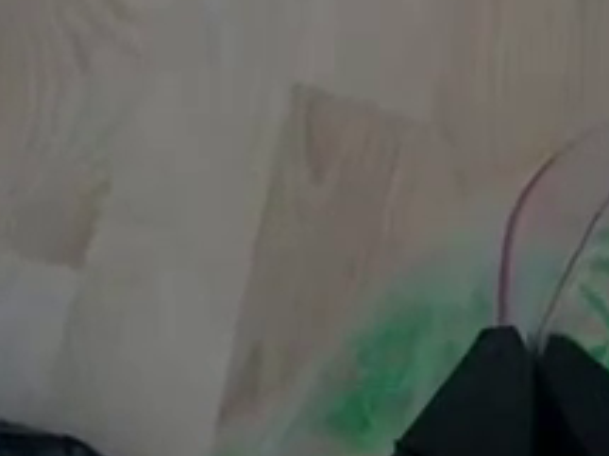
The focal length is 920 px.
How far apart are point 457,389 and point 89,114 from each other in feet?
0.64

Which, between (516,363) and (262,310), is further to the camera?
(262,310)

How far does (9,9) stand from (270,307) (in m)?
0.11

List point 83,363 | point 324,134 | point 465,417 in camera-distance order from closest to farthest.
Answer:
point 465,417 → point 83,363 → point 324,134

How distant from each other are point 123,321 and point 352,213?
7.0 cm

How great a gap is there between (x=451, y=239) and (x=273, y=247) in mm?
54

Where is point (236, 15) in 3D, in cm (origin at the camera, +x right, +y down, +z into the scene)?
(-1.9, -6.2, 27.4)

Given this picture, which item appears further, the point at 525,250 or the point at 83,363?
the point at 525,250

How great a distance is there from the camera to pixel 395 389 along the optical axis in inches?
10.30

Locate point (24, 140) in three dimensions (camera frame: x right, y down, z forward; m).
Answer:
(-0.073, -0.023, 0.255)

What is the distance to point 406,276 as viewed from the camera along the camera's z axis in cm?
26.9

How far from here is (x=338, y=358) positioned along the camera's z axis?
0.26 m

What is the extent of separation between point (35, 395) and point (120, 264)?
39 millimetres

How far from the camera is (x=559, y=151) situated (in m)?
0.29

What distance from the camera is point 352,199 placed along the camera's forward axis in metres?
0.27

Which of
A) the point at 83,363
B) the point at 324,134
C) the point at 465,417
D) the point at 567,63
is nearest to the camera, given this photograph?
the point at 465,417

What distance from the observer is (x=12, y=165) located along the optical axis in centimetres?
25.4

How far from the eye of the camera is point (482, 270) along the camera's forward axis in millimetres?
274

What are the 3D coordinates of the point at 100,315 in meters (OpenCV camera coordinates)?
(-0.052, 0.023, 0.250)

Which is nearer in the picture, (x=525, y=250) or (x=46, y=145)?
(x=46, y=145)

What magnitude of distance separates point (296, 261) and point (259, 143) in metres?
0.04

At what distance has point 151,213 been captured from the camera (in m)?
0.26

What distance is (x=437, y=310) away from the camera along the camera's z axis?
26.9 centimetres
